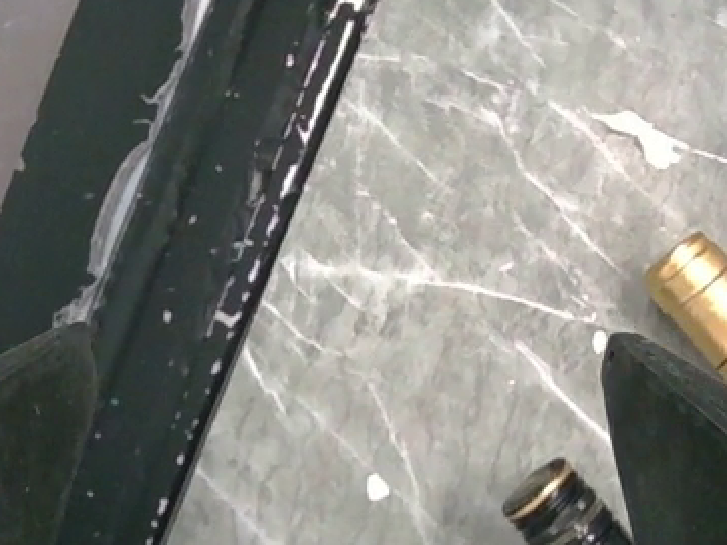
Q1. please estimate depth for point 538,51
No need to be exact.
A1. 35 centimeters

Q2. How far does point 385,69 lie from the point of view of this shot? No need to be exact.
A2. 36 centimeters

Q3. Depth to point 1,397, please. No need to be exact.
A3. 12 centimeters

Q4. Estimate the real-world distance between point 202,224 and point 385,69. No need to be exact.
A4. 10 centimeters

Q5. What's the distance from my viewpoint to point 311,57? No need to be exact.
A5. 36 centimeters

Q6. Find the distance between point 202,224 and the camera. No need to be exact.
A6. 37 centimeters

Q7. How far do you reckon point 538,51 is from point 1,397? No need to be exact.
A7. 28 centimeters

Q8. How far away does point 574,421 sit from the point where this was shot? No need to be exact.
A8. 34 centimeters

